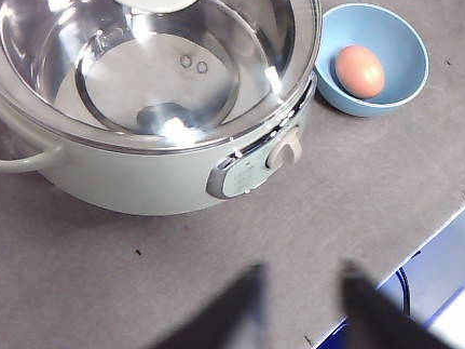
**If a robot misplaced the lid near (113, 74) onto the egg near (360, 72)'s location, which direction in the image fixes it, right or left?**
left

**A person stands in front of the camera, facing it. Which of their hands, left or right, is nearer to the lid?**
right

**Would the blue plate near (367, 25) be cut away before the middle if you cropped the photo bit by bit from its right side?**
yes

